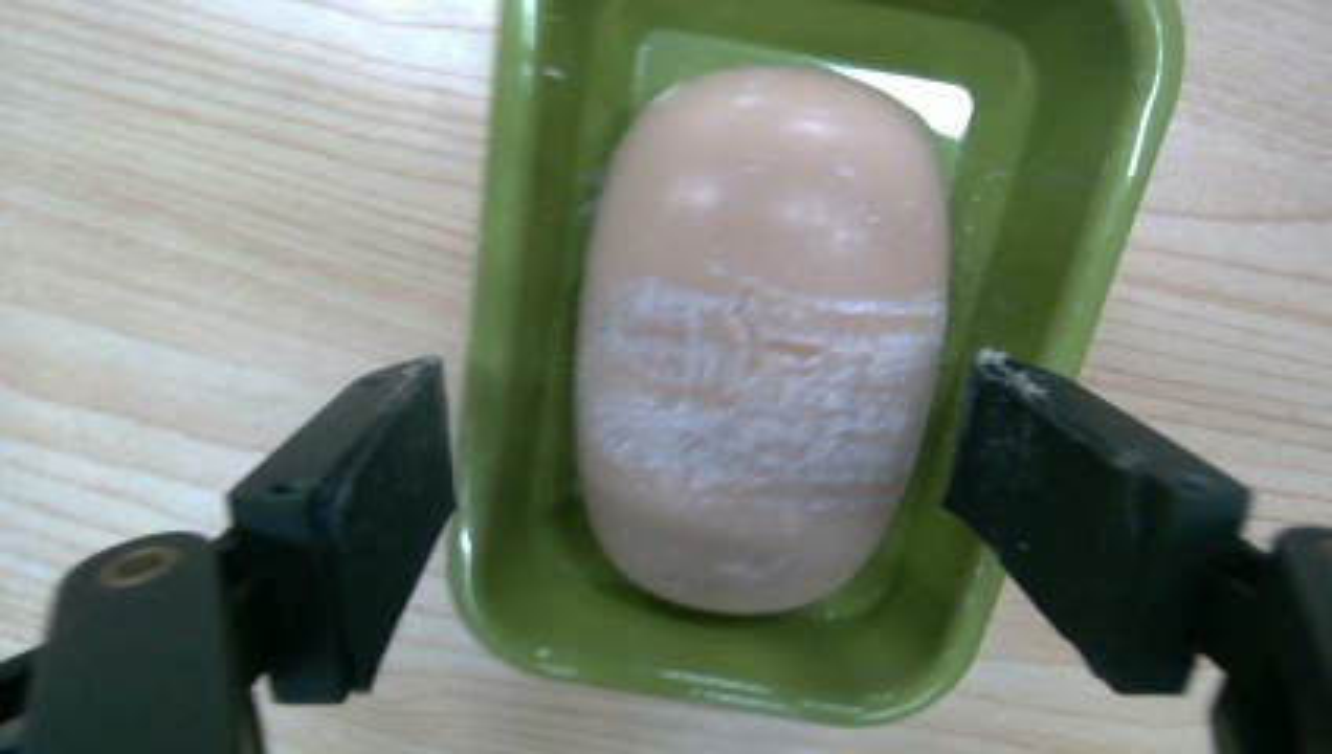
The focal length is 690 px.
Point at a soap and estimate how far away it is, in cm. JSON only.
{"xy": [764, 331], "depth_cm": 8.3}
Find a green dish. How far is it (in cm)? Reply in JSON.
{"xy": [535, 237], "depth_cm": 9.8}
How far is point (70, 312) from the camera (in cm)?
14.3
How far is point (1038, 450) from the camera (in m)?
0.078
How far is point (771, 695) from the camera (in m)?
0.119
